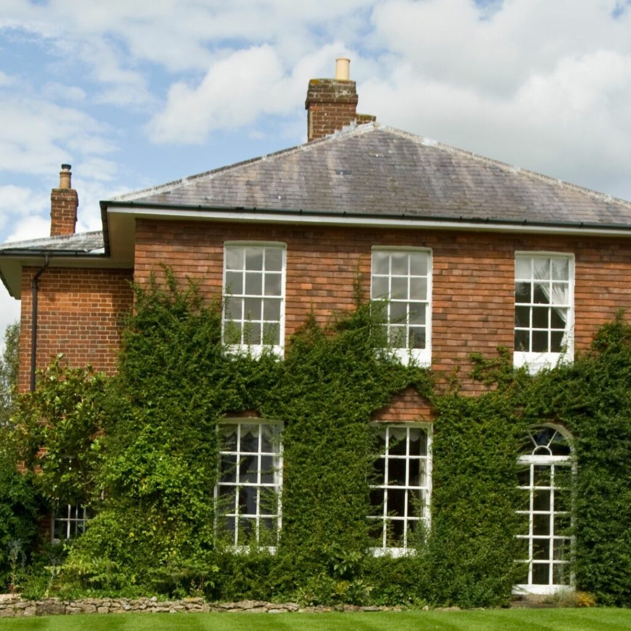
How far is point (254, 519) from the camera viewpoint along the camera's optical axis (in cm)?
1631

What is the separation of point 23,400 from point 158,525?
162 inches

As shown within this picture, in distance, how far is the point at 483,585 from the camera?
631 inches

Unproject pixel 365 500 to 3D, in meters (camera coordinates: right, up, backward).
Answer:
(0.76, -2.85, -16.19)

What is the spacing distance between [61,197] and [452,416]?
37.7 feet

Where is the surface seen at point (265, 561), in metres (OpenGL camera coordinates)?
(-0.76, -3.70, -15.85)

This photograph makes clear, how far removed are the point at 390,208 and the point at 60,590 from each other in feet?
25.1

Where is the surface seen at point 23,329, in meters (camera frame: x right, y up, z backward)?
(-5.44, -0.27, -19.61)

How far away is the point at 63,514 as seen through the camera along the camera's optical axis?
19000mm

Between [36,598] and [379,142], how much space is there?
9599mm

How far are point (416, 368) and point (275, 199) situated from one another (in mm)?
3505

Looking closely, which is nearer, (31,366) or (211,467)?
(211,467)

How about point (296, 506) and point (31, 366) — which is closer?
point (296, 506)

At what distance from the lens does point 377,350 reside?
651 inches

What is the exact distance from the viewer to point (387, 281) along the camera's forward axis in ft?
55.4

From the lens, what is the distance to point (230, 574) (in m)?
15.8

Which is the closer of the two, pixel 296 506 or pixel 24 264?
pixel 296 506

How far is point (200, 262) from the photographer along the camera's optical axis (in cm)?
1652

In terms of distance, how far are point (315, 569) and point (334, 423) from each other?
2217mm

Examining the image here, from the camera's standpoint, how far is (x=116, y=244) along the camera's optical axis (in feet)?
60.4

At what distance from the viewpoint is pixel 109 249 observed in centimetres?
1870
